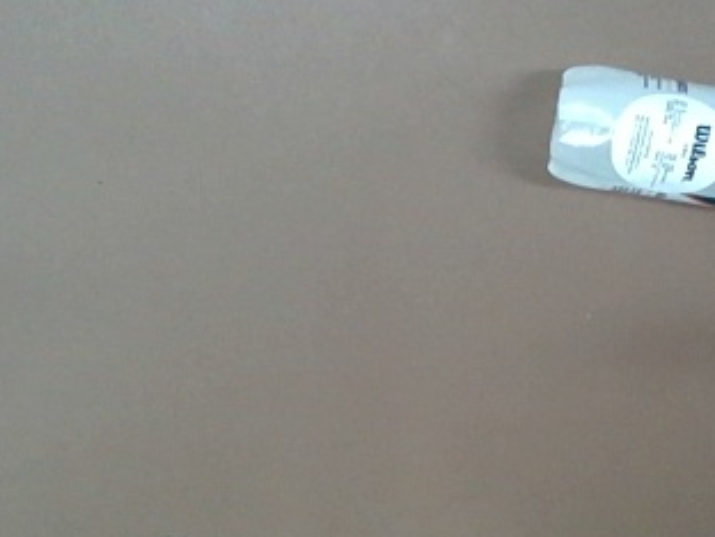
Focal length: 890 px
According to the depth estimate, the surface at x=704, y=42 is 21.8 inches from the camera.
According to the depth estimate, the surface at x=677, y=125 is 19.6 inches from the camera.
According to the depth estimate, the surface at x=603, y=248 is 23.6 inches from the camera.
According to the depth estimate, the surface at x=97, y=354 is 27.5 inches from the camera.
